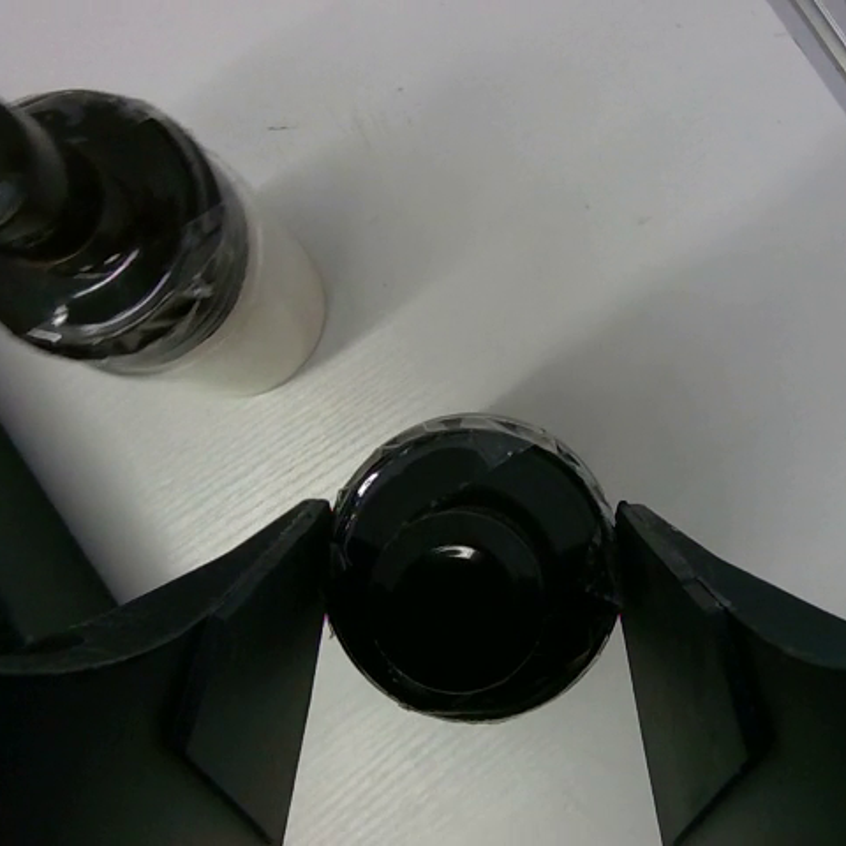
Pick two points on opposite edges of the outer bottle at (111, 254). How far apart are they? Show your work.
True size ≈ 5.6 cm
Edges: (92, 363), (138, 101)
Apparent size = √((138 − 92)² + (363 − 101)²) = 266 px
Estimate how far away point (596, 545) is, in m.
0.129
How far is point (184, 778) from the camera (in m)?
0.077
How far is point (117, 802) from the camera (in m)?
0.066
